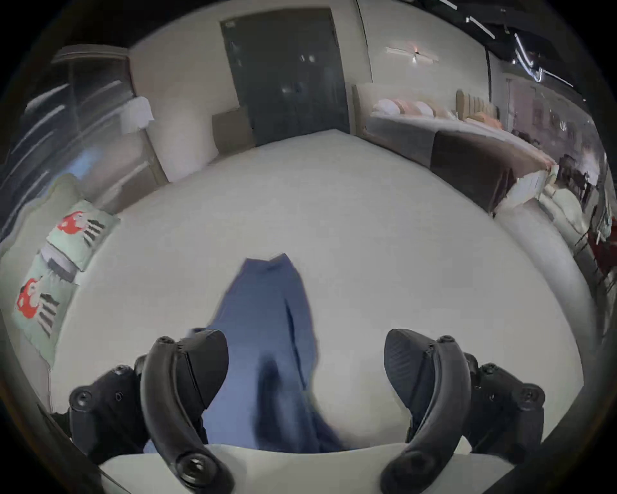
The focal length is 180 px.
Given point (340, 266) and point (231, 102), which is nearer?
point (340, 266)

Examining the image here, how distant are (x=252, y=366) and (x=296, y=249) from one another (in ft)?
0.564

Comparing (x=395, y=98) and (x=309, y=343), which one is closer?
(x=309, y=343)

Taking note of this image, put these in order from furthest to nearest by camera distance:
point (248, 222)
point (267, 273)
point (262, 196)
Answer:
point (262, 196)
point (248, 222)
point (267, 273)

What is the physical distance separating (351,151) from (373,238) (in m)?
0.468

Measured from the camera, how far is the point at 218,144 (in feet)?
4.461

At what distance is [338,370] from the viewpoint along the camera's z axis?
147 millimetres

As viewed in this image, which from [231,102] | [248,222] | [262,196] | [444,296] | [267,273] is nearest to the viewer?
[444,296]

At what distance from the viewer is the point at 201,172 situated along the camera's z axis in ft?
2.600

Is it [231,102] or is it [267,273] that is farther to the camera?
[231,102]

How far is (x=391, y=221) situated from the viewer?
0.286 meters

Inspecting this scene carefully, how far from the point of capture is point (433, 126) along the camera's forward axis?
107.9cm

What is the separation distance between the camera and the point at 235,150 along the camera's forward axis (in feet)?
4.600

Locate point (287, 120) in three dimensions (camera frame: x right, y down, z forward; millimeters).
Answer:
(-287, -1725, 2086)

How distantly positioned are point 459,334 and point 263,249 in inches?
11.50

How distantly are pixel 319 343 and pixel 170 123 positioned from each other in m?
2.885

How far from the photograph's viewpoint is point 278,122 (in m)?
2.073

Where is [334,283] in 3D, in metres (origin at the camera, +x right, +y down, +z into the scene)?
(0.031, 0.044, 0.220)

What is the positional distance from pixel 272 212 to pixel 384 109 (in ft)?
7.836

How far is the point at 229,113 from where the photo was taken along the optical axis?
4.076 ft

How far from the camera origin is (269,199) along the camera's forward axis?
402 millimetres

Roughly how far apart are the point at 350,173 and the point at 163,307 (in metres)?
0.501

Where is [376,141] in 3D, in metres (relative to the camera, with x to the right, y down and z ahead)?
(0.865, -1.364, 1.975)
